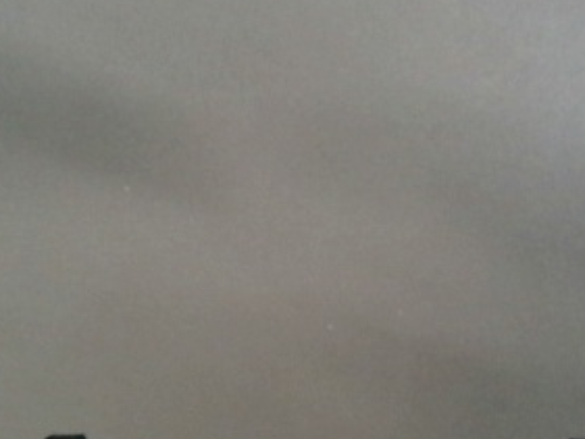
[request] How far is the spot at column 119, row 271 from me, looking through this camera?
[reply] 31.9cm
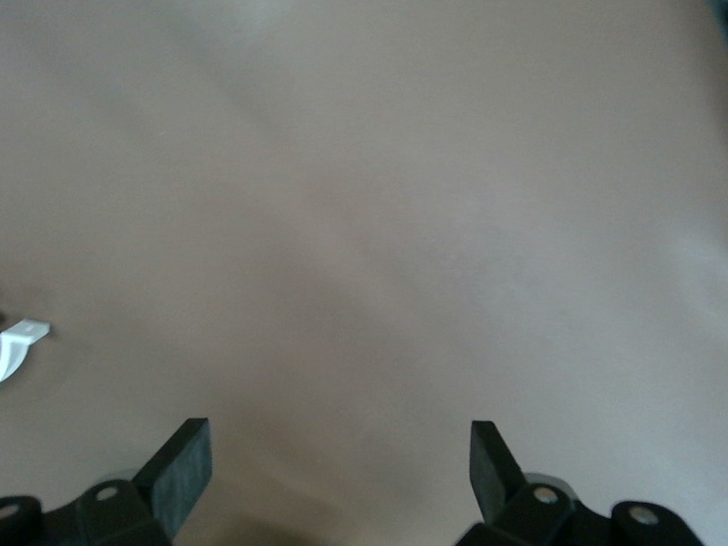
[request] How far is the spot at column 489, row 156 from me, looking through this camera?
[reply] 35.6cm
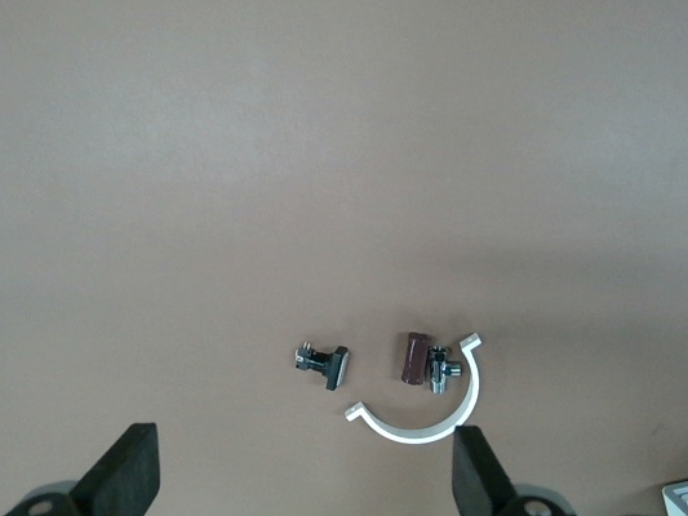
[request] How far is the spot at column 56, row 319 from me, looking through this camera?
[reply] 66.2cm
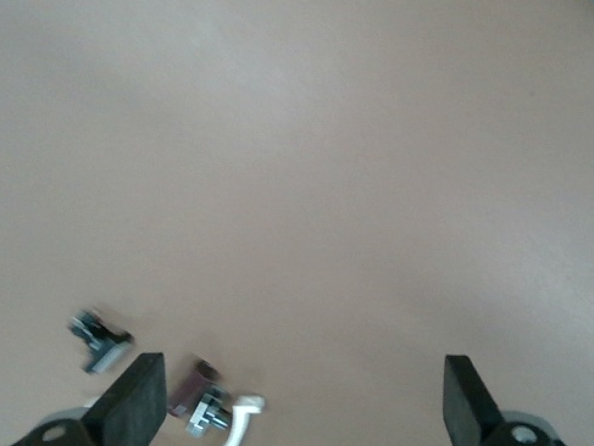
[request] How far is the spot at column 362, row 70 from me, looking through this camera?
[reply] 50.3cm
